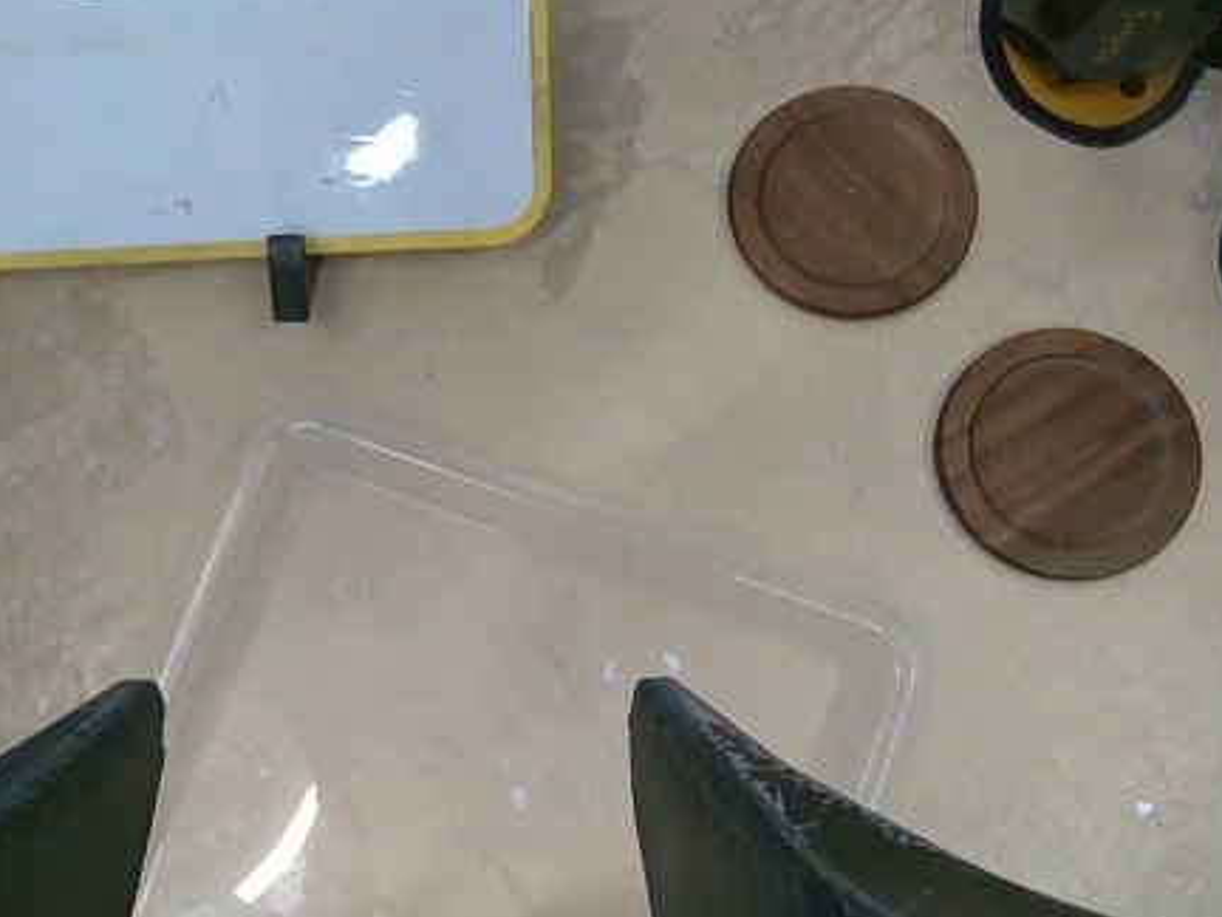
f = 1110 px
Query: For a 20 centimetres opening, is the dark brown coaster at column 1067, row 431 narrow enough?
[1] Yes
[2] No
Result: 1
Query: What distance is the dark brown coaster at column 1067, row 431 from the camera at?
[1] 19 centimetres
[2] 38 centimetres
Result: 2
